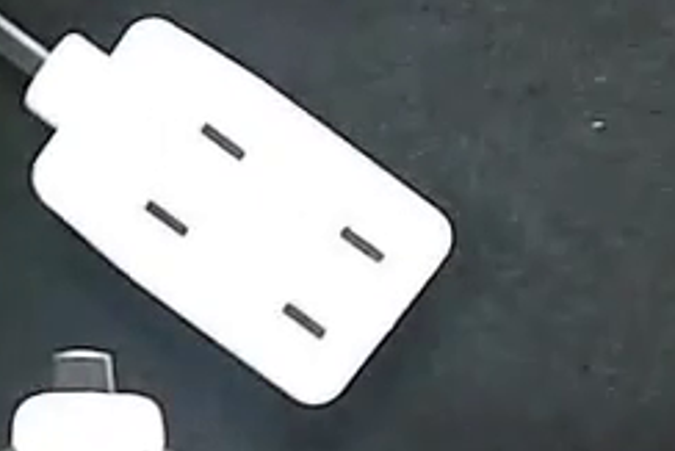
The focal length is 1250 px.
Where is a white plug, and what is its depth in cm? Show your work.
Location: (239, 211)
Edges: (44, 66), (394, 324)
Span in the image = √((394 - 44)² + (324 - 66)²) = 435 px
Physical span ≈ 5.5 cm
Distance from the camera = focal length × physical span / span in the image = 1250 × 5.5 / 435 = 15.8 cm
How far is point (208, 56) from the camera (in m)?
0.16
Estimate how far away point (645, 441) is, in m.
0.18
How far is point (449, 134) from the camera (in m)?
0.17
